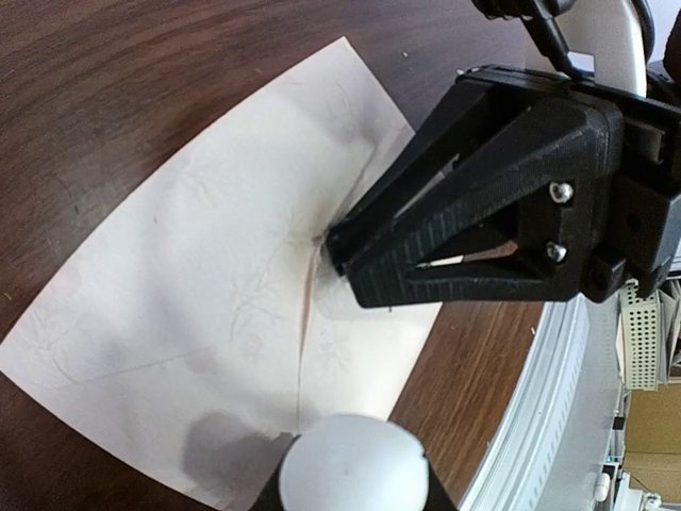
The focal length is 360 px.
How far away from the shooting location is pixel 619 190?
8.2 centimetres

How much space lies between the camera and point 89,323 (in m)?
0.066

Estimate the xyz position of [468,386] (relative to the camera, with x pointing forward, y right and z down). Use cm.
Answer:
(16.5, 5.9, 6.0)

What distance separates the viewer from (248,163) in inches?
3.88

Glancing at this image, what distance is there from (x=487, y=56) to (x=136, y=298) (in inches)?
11.71

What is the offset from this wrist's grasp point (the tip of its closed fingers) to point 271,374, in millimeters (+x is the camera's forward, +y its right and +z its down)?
(3, -23, -23)

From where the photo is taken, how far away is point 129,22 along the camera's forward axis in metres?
0.074

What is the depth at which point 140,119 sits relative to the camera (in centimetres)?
7.8

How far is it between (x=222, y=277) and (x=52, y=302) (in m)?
0.044

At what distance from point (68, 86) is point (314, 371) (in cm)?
10.7

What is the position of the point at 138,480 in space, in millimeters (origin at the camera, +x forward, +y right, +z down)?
(67, -52, 53)

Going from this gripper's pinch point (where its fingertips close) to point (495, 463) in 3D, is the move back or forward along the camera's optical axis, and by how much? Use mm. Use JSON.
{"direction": "back", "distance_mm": 18}

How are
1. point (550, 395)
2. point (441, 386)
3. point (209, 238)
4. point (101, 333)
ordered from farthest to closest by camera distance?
1. point (550, 395)
2. point (441, 386)
3. point (209, 238)
4. point (101, 333)

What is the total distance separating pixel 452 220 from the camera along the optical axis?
86 mm

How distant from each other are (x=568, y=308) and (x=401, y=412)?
0.251m

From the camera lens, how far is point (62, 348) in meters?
0.061

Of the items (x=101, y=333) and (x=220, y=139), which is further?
(x=220, y=139)

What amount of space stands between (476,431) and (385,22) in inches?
8.57

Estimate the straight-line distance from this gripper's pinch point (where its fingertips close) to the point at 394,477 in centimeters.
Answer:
3.7

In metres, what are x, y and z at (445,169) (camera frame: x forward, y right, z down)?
(0.130, 0.036, -0.037)

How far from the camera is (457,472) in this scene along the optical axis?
0.504ft

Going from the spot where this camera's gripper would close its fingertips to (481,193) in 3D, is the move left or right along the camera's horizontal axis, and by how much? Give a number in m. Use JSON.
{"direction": "right", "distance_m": 0.031}

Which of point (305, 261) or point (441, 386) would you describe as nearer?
point (305, 261)

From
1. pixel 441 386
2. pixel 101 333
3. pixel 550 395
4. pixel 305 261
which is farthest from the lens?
pixel 550 395

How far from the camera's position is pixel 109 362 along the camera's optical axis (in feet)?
0.223

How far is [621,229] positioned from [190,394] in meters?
0.131

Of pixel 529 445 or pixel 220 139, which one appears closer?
pixel 220 139
